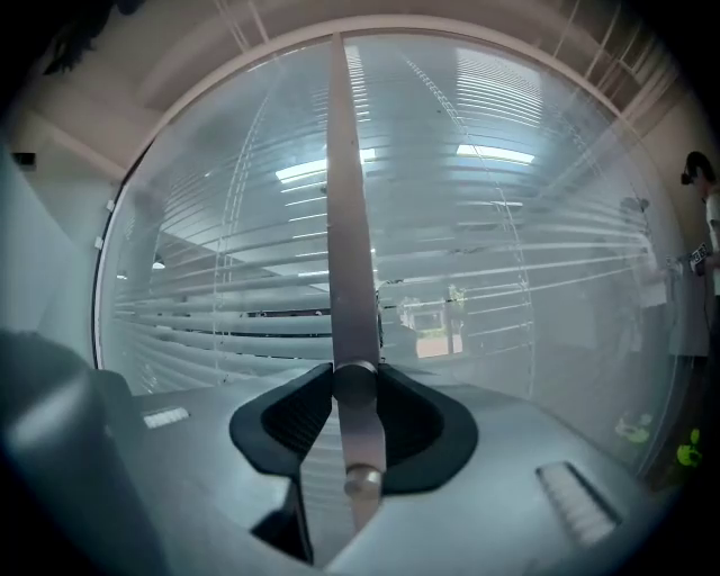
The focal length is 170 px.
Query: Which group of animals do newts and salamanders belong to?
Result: Newts and salamanders are amphibians.
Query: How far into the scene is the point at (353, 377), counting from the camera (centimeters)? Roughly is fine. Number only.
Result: 10
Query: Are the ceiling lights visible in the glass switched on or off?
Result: Switched on
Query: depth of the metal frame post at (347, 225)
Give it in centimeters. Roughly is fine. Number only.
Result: 14
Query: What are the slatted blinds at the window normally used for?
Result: Controlling light and providing privacy
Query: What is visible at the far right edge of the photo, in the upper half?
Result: It is a person with dark hair.
